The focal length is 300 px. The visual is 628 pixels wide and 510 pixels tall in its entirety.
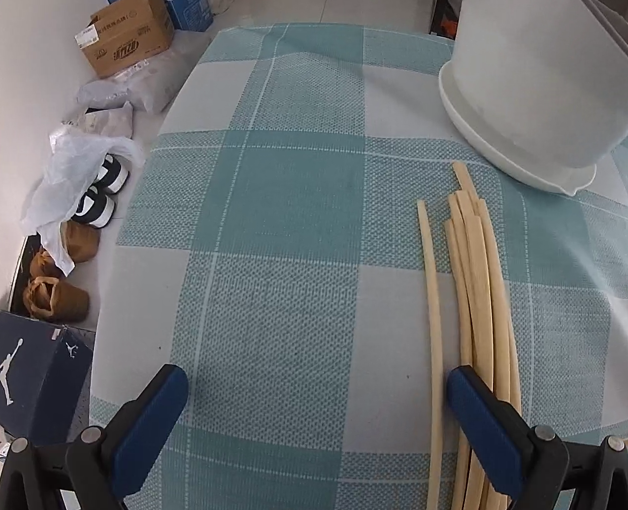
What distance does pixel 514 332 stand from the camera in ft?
0.351

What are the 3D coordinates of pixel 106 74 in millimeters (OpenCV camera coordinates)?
(-643, -591, 659)

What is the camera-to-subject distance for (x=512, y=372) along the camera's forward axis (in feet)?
0.319

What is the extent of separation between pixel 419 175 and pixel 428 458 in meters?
0.123

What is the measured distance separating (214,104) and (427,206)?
0.133 meters

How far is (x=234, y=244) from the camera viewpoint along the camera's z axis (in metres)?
0.125

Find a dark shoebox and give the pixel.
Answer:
(25,386)

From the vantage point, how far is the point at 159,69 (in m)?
0.671

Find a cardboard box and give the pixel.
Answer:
[129,42]

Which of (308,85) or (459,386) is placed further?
(308,85)

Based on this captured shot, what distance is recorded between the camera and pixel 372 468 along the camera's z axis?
9.1 cm

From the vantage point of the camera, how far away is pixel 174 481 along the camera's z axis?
0.290 ft

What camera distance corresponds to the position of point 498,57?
9.0cm

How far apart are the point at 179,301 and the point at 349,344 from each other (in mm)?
71

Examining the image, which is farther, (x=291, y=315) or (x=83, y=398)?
(x=83, y=398)

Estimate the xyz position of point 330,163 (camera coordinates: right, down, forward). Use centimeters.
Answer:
(0.8, -4.3, 13.9)

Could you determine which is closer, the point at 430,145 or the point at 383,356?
the point at 383,356

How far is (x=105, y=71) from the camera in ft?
2.129

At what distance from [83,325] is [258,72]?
0.665 m

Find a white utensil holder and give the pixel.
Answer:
(558, 72)
